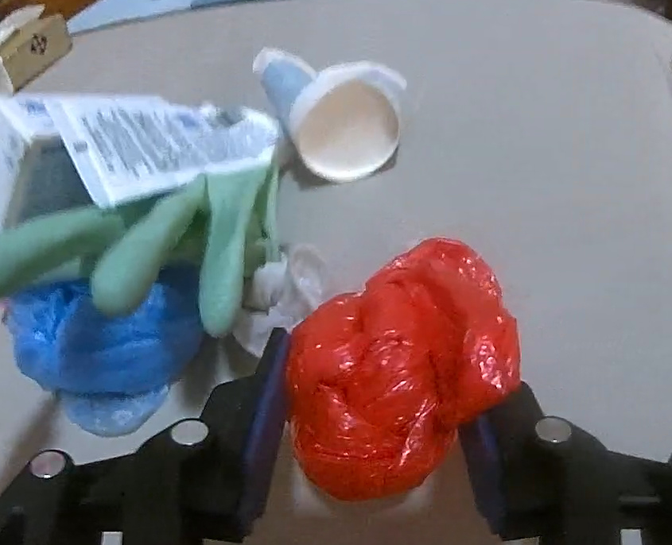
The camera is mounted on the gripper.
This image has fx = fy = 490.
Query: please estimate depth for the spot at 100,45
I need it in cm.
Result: 50.0 centimeters
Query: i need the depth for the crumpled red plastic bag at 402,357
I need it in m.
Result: 0.103 meters
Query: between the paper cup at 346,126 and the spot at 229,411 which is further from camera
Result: the paper cup at 346,126
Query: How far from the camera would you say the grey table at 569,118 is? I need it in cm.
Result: 23.4 centimeters
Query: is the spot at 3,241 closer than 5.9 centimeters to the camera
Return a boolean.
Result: false
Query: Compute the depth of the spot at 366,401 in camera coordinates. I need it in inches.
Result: 4.0 inches
